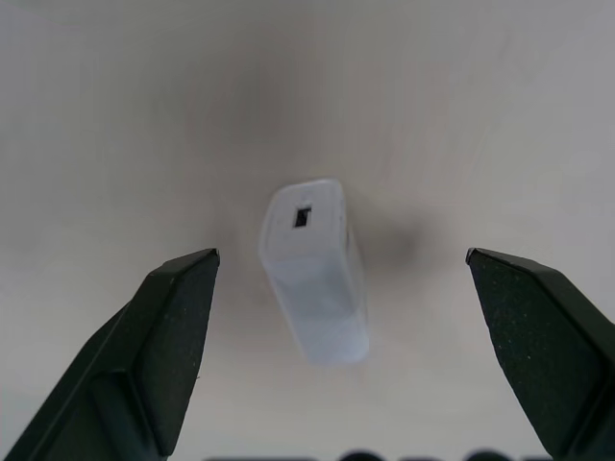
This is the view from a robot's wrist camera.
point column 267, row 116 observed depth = 100mm.
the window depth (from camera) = No window visible.
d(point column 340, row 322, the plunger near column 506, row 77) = No plunger in this image.
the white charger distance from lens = 92mm.
